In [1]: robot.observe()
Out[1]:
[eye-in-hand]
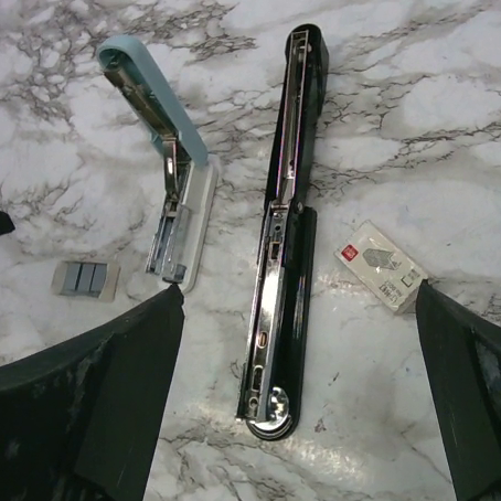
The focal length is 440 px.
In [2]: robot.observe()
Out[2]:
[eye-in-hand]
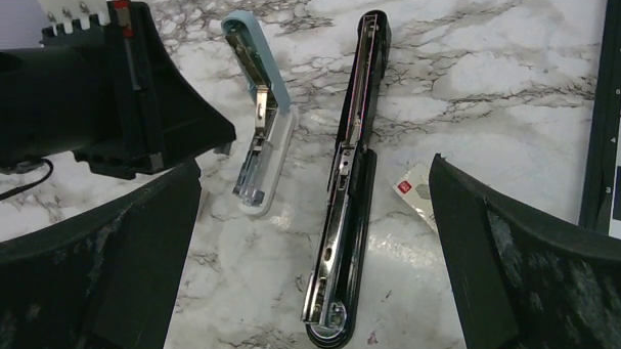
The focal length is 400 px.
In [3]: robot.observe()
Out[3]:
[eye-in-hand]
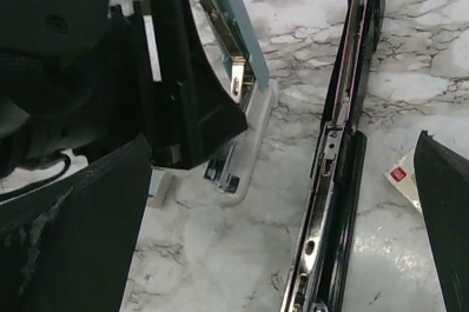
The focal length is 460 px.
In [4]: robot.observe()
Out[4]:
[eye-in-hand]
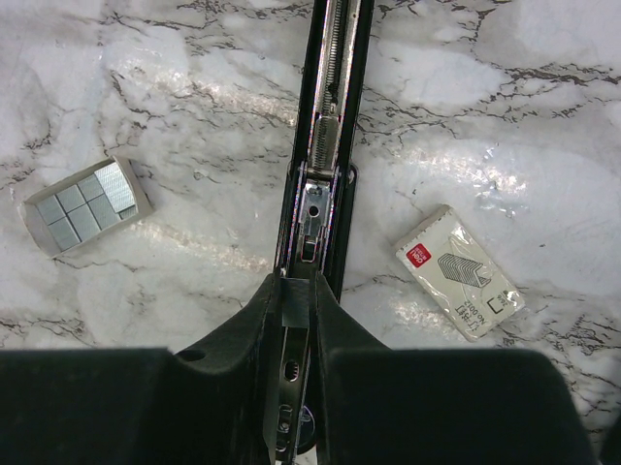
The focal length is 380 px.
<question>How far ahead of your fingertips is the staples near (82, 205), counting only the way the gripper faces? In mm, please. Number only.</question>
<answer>50</answer>
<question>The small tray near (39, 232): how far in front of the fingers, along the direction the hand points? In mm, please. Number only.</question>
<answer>40</answer>
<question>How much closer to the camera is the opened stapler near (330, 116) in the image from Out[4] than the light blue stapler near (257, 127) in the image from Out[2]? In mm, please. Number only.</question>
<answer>215</answer>
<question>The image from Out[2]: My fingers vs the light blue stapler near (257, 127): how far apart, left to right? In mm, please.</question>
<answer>59 to the left</answer>
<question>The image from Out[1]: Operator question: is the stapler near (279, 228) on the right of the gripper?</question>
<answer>Nope</answer>
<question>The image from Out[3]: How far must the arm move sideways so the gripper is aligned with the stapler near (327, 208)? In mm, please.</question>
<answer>24 to the right</answer>
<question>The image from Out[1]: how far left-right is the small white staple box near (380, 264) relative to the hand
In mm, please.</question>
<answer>45 to the right</answer>
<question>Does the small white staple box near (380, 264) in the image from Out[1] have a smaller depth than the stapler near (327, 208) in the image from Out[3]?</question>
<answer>Yep</answer>
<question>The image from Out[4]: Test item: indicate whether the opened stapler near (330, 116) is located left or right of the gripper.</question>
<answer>right</answer>
